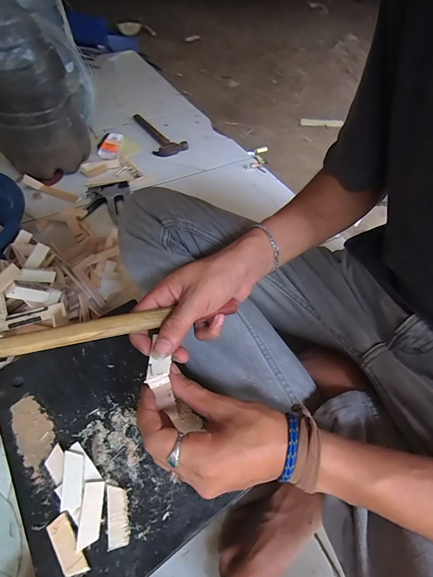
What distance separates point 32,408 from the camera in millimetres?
350

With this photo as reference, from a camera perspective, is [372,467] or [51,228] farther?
[51,228]

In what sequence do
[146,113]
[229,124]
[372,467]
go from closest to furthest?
[372,467], [146,113], [229,124]

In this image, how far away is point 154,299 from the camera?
12.04 inches

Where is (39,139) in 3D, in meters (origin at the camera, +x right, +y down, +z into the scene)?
(-0.423, -0.355, 0.726)

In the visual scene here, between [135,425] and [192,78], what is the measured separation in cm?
189.0

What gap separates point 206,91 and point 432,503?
1827mm

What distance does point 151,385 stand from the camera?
0.867 ft

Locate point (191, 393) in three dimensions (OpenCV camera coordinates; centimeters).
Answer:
(-2.2, 9.5, 27.3)

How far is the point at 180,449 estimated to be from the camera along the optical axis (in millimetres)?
224

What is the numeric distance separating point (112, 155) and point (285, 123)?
0.897 m

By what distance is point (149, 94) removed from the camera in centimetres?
116.1

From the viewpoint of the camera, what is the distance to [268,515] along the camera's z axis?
33.8 cm

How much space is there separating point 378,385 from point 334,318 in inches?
3.58

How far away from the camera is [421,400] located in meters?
0.313

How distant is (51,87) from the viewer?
0.693 metres

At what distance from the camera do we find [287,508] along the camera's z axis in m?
0.336

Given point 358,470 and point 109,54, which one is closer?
point 358,470

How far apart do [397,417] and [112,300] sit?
18.76 inches

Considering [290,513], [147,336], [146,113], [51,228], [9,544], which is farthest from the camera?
[146,113]

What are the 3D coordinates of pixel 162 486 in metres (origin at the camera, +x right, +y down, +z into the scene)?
(-0.054, 0.199, 0.305)

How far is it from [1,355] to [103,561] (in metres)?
0.204

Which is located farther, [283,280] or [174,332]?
[283,280]
